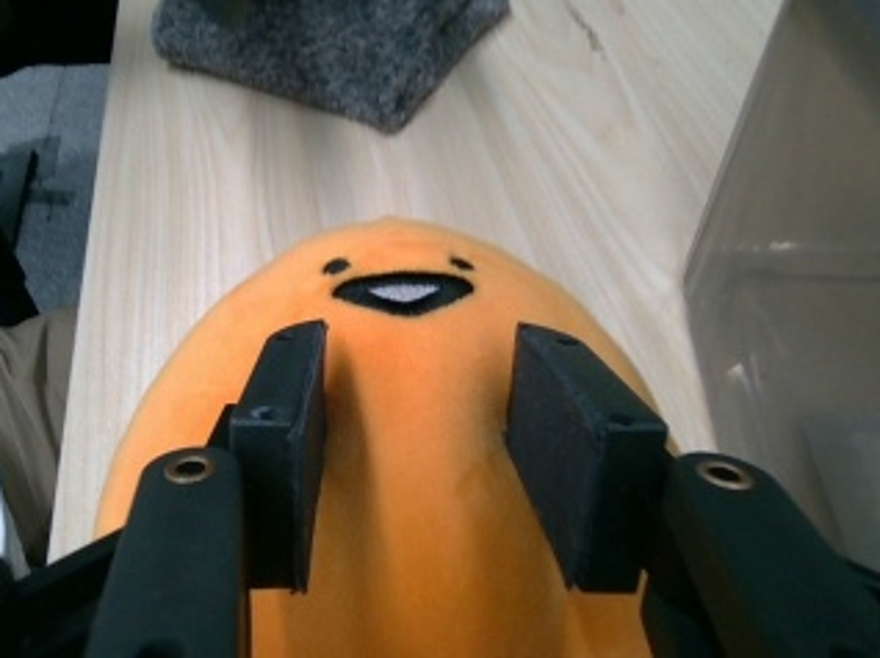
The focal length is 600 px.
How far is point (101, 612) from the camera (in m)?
0.046
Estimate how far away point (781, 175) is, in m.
0.146
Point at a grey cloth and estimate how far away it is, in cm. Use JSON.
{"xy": [327, 40], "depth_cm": 29.2}
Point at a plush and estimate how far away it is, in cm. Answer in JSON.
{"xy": [402, 258], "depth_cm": 10.5}
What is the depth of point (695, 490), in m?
0.061
